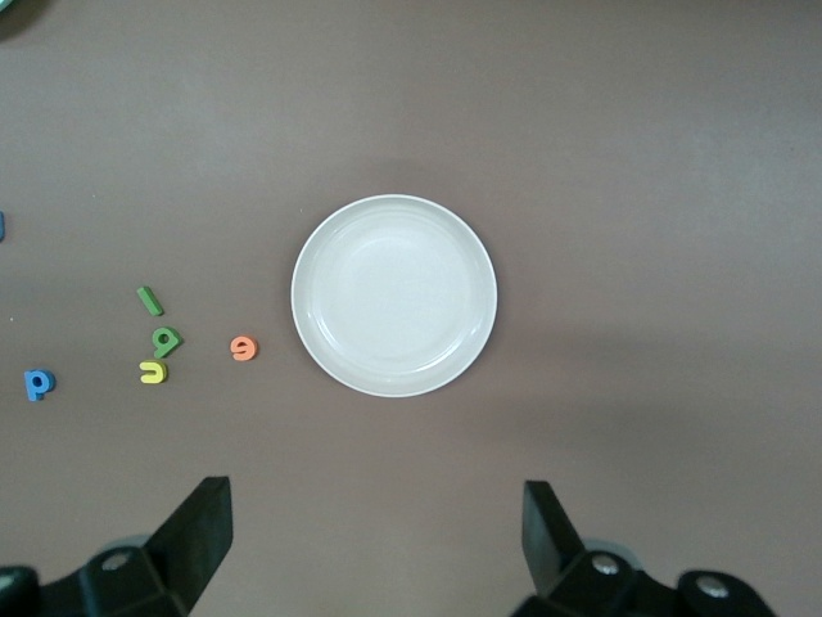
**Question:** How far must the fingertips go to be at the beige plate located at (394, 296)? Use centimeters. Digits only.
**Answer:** 34.4

